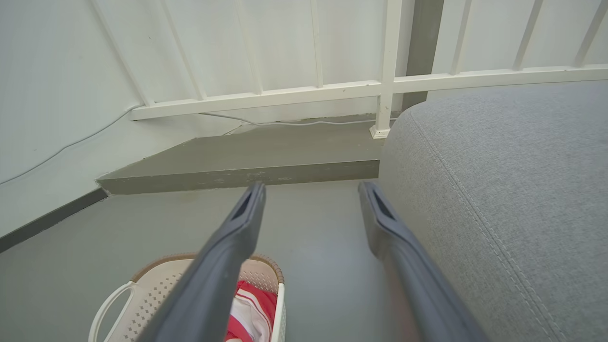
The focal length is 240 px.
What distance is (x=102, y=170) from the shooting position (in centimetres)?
82.3

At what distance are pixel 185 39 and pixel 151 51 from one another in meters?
0.192

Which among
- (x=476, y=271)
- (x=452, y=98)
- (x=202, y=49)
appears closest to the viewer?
(x=476, y=271)

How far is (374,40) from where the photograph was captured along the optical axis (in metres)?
0.863

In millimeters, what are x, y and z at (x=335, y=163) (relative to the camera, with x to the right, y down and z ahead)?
(100, -24, 737)

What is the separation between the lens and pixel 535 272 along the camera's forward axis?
171 millimetres

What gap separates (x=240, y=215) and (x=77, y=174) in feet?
3.339

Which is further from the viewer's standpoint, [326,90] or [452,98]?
[326,90]

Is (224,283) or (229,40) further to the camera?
(229,40)

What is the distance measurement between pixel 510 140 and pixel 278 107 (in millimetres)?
853

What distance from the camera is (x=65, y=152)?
28.68 inches

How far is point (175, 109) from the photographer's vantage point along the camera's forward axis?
791 millimetres

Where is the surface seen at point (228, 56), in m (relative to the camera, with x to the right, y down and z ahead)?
(-0.293, -0.448, 0.909)

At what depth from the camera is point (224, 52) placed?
0.900 meters

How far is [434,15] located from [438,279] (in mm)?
984

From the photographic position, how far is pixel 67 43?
0.628 metres

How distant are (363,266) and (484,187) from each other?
356mm

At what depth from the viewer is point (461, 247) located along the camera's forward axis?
22.8 centimetres

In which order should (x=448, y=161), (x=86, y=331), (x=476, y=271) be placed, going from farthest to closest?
(x=86, y=331) > (x=448, y=161) > (x=476, y=271)

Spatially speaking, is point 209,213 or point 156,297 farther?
point 209,213

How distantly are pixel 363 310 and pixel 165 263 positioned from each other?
0.389 metres

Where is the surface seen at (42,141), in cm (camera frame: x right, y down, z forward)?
(-80.4, -9.0, 67.8)

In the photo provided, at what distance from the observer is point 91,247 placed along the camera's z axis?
677 mm
